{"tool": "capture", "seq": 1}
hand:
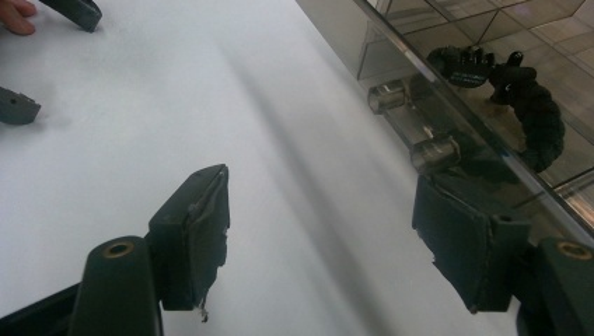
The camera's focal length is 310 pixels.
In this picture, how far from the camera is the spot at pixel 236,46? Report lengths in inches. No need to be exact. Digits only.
9
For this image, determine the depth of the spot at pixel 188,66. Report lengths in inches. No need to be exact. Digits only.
9
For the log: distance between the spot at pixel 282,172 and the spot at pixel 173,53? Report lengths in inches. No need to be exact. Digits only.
5
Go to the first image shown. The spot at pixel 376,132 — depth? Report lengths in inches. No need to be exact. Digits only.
8
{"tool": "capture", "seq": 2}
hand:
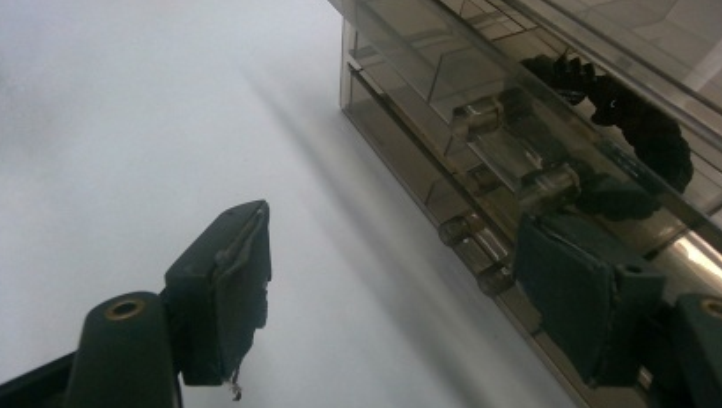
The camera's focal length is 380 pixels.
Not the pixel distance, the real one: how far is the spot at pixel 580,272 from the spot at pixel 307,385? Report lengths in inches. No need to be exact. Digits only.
4
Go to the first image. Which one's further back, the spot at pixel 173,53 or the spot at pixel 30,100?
spot at pixel 173,53
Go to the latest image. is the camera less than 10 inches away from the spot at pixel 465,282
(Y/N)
Y
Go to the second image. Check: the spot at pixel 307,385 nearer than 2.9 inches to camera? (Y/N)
N
